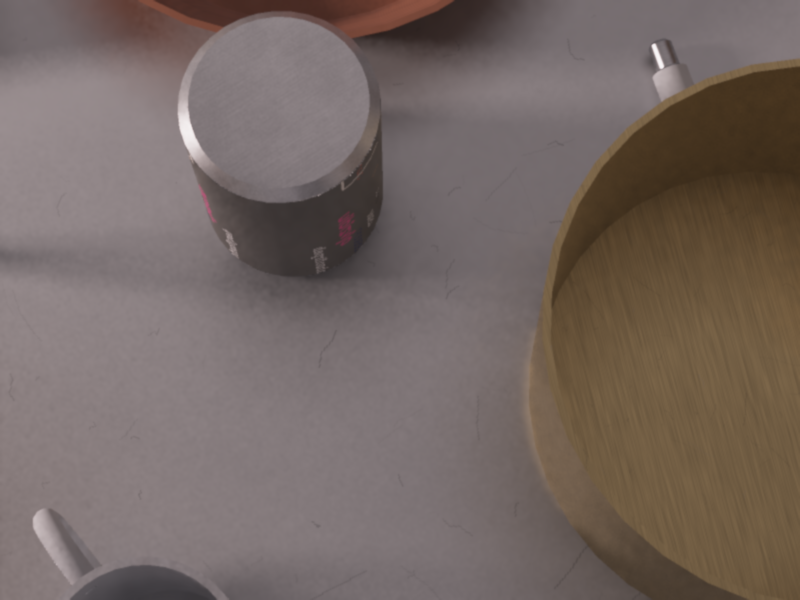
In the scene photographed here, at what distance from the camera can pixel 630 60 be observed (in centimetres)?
80.6

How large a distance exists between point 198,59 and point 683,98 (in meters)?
0.177

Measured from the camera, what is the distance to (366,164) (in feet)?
2.275

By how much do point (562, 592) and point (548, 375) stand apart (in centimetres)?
13.2

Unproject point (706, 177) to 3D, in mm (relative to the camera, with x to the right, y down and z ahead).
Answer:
(128, -51, 788)

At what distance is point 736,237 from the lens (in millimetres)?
782

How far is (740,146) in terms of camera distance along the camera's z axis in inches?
29.82

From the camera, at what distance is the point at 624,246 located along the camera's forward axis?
78.1cm

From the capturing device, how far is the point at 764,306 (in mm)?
774

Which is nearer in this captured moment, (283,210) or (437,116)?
(283,210)

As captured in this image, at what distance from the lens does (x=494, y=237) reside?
2.578ft

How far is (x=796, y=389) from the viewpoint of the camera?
0.766m

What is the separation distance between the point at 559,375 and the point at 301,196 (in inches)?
5.91

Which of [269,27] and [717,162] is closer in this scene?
[269,27]

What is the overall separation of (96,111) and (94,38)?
0.109ft

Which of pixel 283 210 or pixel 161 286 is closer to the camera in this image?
pixel 283 210

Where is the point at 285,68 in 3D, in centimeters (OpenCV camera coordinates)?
(-4.2, -8.4, 68.7)
